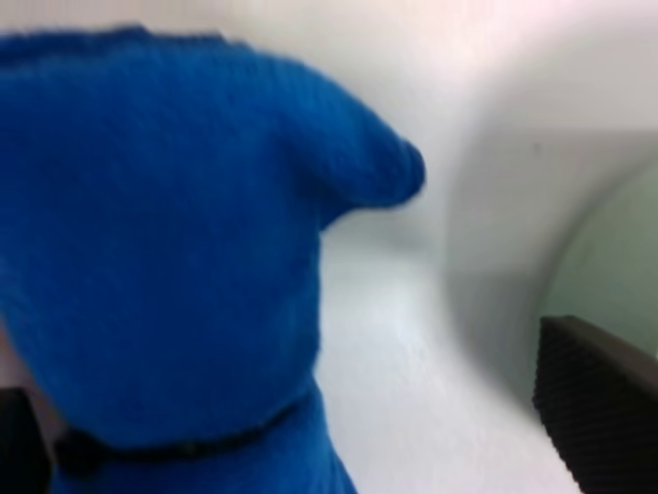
Q1. What's the camera depth reading for the spot at pixel (517,65) (centimetres)?
A1. 16.3 cm

Q2. For the spot at pixel (419,411) and the spot at pixel (302,413), whose distance to the camera is larger?
A2. the spot at pixel (419,411)

Q3. Judging from the image, how far is the spot at pixel (517,65) from the spot at pixel (92,64) (centimetres)?
A3. 11.2 cm

